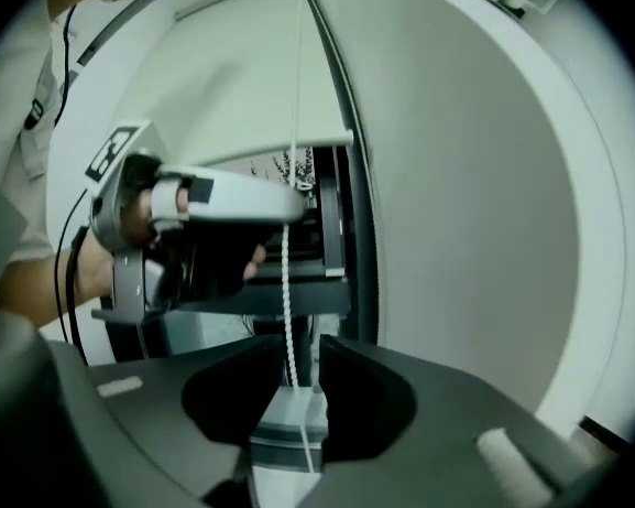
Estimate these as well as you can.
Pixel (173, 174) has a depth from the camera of 81 millimetres.
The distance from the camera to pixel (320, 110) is 215 millimetres.
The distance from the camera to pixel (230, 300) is 298 millimetres.
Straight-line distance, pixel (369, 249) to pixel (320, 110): 229 millimetres.
